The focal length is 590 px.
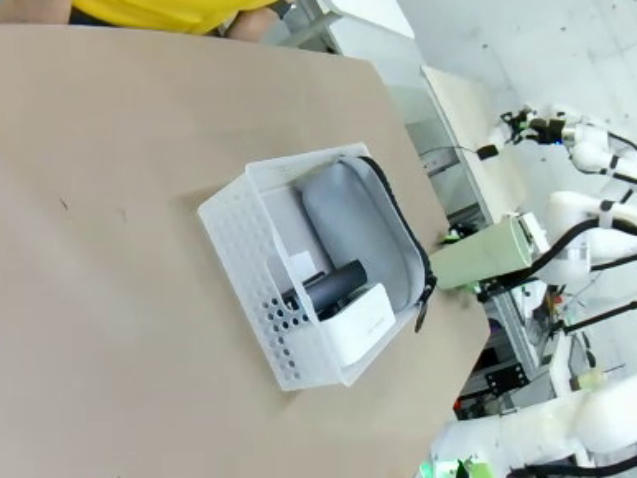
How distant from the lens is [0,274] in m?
0.352

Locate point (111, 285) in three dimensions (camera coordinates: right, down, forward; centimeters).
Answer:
(-15.6, 3.3, 42.9)

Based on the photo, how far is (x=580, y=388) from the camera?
228.4 centimetres

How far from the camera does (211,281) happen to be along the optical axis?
1.737 feet

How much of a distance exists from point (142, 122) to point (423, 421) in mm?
536

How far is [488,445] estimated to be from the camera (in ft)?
3.430

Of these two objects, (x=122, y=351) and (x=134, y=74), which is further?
(x=134, y=74)

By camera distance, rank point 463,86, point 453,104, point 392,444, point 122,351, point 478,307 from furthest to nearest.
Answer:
point 463,86
point 453,104
point 478,307
point 392,444
point 122,351

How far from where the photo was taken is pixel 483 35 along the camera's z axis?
10.187ft

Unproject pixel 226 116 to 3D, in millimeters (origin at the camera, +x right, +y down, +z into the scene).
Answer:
(-101, -139, 654)

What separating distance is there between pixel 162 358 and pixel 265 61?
49.1 cm

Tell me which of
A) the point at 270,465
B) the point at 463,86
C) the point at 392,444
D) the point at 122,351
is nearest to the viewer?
the point at 122,351

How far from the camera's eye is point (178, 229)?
1.703ft

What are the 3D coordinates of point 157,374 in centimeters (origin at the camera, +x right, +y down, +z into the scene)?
(-12.3, 10.2, 43.2)

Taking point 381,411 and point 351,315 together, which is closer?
point 351,315

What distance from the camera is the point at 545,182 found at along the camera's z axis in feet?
10.802

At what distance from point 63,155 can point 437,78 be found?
5.488 feet

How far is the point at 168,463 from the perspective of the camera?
1.332 ft

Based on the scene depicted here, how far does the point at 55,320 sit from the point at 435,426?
59.6 cm

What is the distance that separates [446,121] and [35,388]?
5.561 feet

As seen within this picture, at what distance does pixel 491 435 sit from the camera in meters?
1.053

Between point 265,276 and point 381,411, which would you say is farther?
point 381,411

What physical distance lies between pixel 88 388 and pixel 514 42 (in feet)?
10.420
